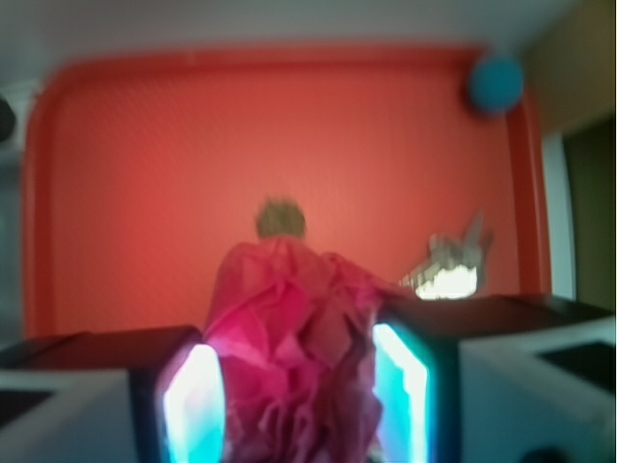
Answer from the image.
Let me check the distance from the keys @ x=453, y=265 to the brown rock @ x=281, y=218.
Roughly 0.142 m
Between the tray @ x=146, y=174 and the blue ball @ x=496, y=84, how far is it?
Roughly 0.286 m
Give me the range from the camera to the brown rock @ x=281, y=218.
Roughly 0.252 m
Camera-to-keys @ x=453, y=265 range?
Roughly 0.248 m
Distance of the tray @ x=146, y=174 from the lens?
Roughly 0.255 m
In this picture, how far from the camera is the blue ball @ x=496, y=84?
Roughly 0.233 m
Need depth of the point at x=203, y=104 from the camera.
Roughly 0.258 m
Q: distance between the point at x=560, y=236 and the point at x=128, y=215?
Roughly 0.357 m
